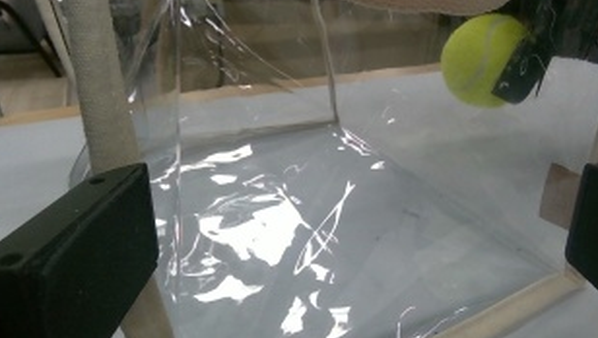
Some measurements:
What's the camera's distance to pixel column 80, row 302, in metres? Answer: About 0.063 m from the camera.
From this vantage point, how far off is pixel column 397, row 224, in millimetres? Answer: Maybe 259 mm.
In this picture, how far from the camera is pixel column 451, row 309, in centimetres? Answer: Around 19.8 cm.
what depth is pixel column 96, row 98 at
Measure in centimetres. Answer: That's 8.2 cm.
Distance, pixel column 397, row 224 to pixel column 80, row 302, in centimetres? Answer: Around 21.7 cm, point to point.
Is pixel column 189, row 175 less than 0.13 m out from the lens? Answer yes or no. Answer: no
